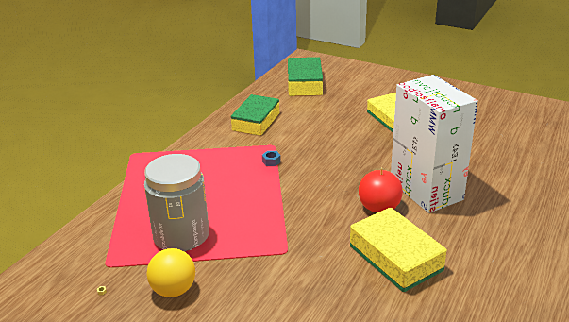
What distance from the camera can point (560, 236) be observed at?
2.881 feet

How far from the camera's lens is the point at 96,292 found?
818 millimetres

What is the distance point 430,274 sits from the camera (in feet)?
2.678

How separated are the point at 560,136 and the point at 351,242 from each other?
466 millimetres

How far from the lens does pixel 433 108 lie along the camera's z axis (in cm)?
85.2

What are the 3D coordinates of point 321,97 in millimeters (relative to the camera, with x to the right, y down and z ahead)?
(69, -118, 1238)

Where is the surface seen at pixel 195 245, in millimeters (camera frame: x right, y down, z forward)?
(-115, 110, 870)

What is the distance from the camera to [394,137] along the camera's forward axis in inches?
37.55

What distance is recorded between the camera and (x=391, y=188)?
0.901 metres

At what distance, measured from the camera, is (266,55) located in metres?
2.554

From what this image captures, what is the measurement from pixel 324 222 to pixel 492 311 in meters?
0.257

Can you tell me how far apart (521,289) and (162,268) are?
0.429 m

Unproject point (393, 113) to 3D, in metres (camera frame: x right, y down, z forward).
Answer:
(0.185, -0.080, 1.124)

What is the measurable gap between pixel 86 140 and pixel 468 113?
1812 mm

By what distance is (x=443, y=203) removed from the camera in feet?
3.064

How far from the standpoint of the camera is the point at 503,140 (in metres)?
1.092

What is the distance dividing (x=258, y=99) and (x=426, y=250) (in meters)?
0.478

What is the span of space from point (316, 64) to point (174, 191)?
0.547 metres
